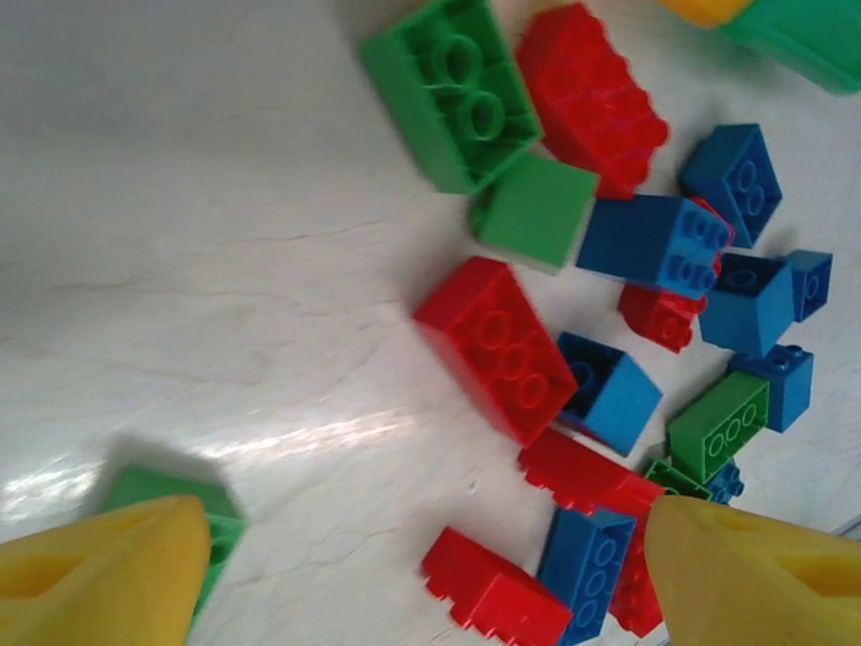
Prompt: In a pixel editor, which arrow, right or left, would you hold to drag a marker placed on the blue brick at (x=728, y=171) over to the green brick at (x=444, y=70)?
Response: Left

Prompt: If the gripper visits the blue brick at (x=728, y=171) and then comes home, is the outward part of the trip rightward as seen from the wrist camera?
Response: Yes

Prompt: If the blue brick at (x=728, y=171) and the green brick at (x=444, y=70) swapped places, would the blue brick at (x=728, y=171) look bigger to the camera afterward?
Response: Yes

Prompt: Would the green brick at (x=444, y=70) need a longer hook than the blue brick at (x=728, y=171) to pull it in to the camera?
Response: No

